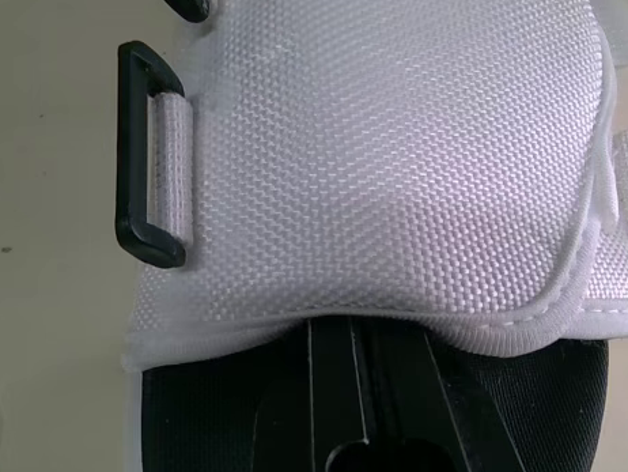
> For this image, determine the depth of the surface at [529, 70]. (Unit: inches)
The depth is 3.9 inches.
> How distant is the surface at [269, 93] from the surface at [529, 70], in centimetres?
Somewhere around 4.9 centimetres.
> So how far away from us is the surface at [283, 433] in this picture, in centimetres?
I'd say 6.2 centimetres.
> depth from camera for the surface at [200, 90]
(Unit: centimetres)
About 8.9 centimetres from the camera.
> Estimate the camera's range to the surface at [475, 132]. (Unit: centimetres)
Roughly 8.9 centimetres.
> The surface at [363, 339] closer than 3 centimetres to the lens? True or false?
false
